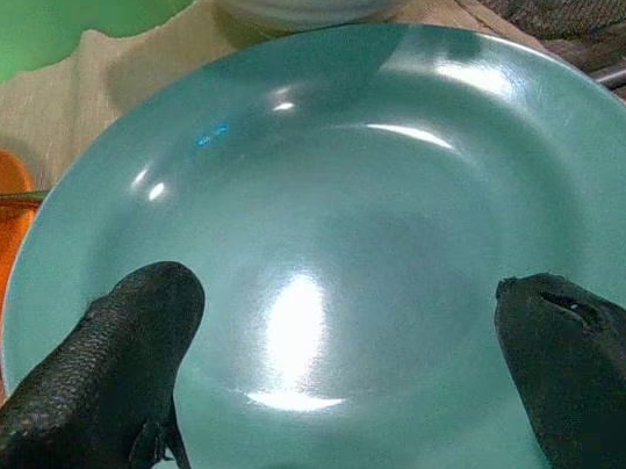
The range from the camera to the teal plate at x=372, y=201 is 18.6 cm.
From the teal plate at x=372, y=201 to pixel x=137, y=177 it is 9.9 cm.
Comparing pixel x=129, y=438 with pixel x=137, y=177, the nearer to the camera is pixel x=129, y=438.
The range offset of pixel x=27, y=57 beyond pixel x=380, y=264 is 16.6 cm.
For pixel x=439, y=236 versus pixel x=215, y=449, the deeper object is pixel x=439, y=236.
The camera sees pixel x=571, y=231 at a depth of 14.9 cm.
The distance from pixel x=439, y=236 to pixel x=215, y=449 is 10.2 cm.
